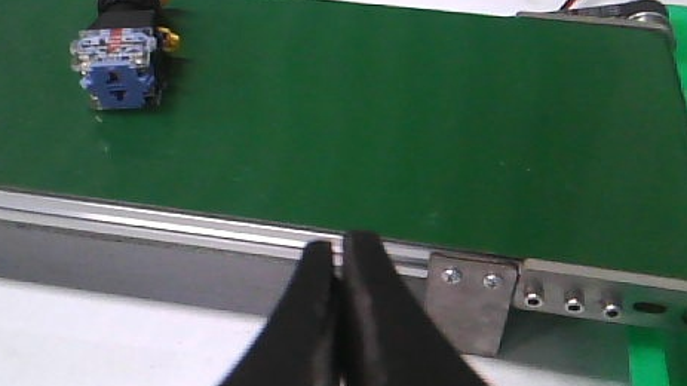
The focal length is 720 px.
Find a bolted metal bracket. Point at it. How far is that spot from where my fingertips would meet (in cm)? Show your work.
Where the fingertips would meet: at (349, 293), depth ~ 11.7 cm
Bolted metal bracket: at (469, 288), depth ~ 29.1 cm
Ahead = object depth - fingertip depth = 29.1 - 11.7 = 17.4 cm
Right of the fingertips ~ 4.9 cm
Down from the fingertips ~ 4.5 cm
Distance = sqrt(ahead**2 + right**2 + down**2) = sqrt(17.4**2 + 4.9**2 + 4.5**2) = 18.6 cm
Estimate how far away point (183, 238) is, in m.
0.30
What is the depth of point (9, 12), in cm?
38.8
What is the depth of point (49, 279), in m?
0.35
